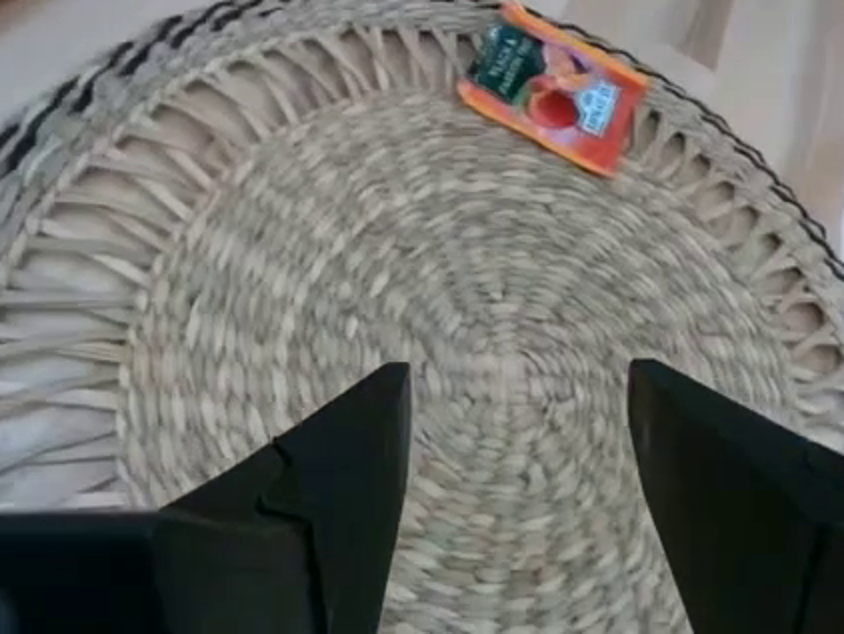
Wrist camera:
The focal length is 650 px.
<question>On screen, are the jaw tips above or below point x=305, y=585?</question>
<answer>above</answer>
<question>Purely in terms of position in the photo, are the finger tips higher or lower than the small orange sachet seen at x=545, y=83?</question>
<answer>lower</answer>
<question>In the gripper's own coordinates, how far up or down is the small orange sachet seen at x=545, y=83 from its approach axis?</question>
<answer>up: 0.040 m</answer>
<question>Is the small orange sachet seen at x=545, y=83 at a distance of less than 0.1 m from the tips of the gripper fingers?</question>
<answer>no</answer>
